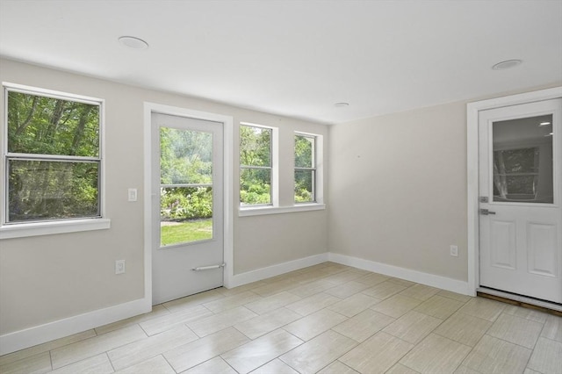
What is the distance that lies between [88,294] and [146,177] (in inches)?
46.8

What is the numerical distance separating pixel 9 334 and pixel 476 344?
3726 mm

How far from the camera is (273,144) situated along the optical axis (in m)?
4.32

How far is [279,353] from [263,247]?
1.87 m

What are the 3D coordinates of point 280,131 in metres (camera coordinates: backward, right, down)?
(-4.29, -0.01, -0.82)

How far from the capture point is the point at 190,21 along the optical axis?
1.82m

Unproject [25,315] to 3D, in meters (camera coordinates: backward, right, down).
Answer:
(-2.38, -2.08, 1.04)

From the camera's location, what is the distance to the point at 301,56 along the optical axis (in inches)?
91.4

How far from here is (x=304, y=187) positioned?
15.9 ft

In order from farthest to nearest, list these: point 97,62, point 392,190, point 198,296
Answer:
point 392,190, point 198,296, point 97,62

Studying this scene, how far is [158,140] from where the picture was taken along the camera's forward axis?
3.20m

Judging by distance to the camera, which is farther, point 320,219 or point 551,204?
point 320,219

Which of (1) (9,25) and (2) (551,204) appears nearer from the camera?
(1) (9,25)

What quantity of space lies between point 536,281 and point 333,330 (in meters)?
2.30

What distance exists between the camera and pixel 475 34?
1970 mm

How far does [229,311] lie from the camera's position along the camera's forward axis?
9.96ft

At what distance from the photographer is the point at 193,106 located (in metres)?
3.39

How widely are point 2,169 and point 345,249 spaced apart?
13.8 ft

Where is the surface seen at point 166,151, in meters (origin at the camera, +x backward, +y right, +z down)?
(-3.27, -1.28, -0.40)

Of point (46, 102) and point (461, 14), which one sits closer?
point (461, 14)

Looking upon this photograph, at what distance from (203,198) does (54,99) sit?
1716 mm

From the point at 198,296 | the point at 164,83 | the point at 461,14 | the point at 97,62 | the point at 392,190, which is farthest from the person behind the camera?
the point at 392,190

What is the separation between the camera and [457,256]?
3559 millimetres
